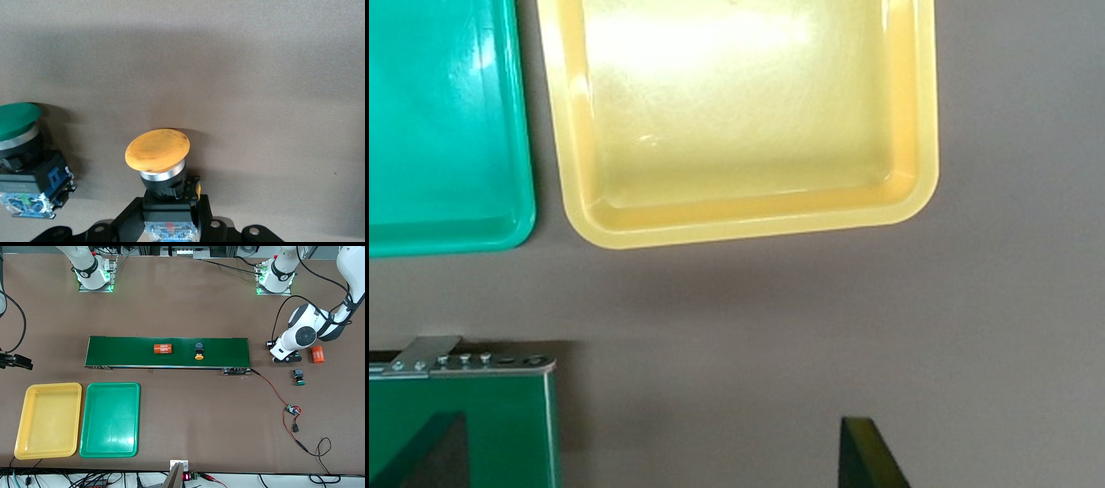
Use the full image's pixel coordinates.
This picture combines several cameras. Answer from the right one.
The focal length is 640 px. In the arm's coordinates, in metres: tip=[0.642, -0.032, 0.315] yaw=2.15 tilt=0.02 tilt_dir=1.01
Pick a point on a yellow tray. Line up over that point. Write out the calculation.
Yellow tray: at (731, 33)
Going straight down, the gripper lands at: (679, 230)
Gap right in the picture: about 0.040 m
Gap up in the picture: about 0.139 m
Picture right, in the arm's axes = (cos(yaw), sin(yaw)) = (cos(2.15), sin(2.15)) = (-0.547, 0.837)
Picture up, in the arm's axes = (-sin(yaw), cos(yaw)) = (-0.837, -0.547)
Move = gap right * picture right + gap up * picture up = 0.040 * (-0.547, 0.837) + 0.139 * (-0.837, -0.547) = (-0.138, -0.043) m
New position = tip + move = (0.642, -0.032) + (-0.138, -0.043) = (0.504, -0.075) m
Length of the move = sqrt((-0.138)^2 + (-0.043)^2) = 0.145 m
Already lined up (within 0.02 m)? 0.145 >= 0.02, so no
